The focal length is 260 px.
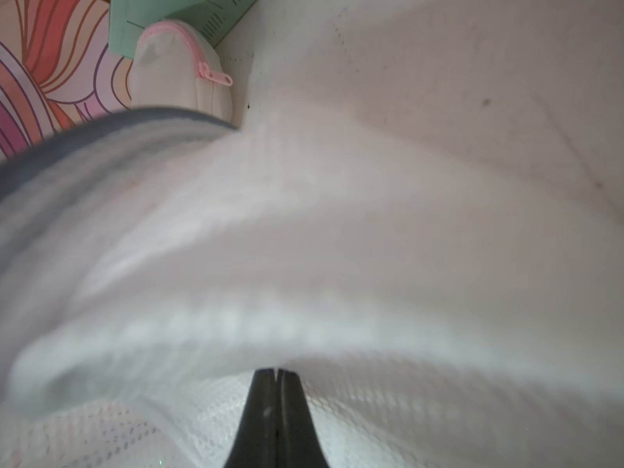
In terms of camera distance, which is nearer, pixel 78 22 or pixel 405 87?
pixel 405 87

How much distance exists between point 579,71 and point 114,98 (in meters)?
0.65

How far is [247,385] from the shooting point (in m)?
0.11

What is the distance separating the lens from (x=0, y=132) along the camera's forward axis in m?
0.39

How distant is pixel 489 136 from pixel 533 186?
17mm

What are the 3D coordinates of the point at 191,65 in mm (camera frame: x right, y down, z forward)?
(-81, -105, 166)

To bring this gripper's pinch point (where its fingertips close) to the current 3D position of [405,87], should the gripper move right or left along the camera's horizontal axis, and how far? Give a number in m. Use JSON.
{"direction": "right", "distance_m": 0.045}

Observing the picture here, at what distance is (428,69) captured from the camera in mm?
95

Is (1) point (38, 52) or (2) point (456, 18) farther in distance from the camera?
(1) point (38, 52)

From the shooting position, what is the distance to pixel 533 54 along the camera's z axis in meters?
0.08

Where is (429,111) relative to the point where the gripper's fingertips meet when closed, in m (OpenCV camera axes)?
(0.050, -0.089, 0.000)

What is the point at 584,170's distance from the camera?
69 mm

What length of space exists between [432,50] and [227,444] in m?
0.17

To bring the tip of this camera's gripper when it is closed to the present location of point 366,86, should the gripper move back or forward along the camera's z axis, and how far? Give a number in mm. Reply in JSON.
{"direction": "forward", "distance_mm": 19}

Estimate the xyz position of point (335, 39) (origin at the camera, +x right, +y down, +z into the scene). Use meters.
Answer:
(0.011, -0.086, 0.127)

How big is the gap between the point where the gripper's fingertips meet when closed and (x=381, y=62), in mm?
121

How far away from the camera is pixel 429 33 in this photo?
95 mm

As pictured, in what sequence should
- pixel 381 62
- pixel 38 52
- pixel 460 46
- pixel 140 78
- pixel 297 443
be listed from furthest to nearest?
pixel 38 52, pixel 140 78, pixel 381 62, pixel 460 46, pixel 297 443

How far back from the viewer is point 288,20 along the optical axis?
15.6cm

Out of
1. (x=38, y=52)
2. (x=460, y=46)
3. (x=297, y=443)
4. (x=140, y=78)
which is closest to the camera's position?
(x=297, y=443)

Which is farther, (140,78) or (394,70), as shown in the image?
(140,78)

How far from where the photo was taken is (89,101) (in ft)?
1.50

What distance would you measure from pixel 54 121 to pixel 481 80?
0.65 meters

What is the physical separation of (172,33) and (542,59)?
8.33 inches

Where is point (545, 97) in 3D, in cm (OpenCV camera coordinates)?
(5.8, -3.2, 7.4)

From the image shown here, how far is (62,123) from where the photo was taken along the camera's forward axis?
17.22 inches
